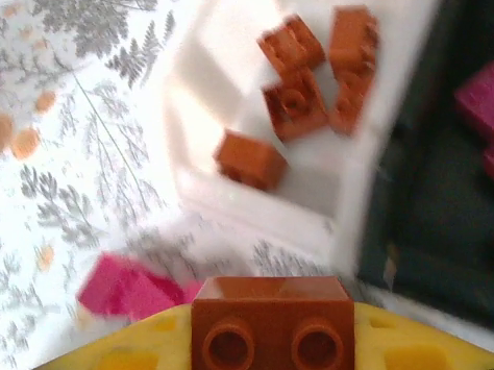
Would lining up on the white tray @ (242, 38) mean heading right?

Nope

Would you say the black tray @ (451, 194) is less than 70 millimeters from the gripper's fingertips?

Nope

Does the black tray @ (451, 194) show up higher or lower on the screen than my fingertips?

Higher

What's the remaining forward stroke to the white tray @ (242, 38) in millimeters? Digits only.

196

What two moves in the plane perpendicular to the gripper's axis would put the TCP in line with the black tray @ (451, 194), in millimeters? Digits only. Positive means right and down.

[97, 28]

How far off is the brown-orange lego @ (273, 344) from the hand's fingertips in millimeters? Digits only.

19

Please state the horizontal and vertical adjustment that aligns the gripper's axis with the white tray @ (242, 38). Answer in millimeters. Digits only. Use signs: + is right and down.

[-14, -40]

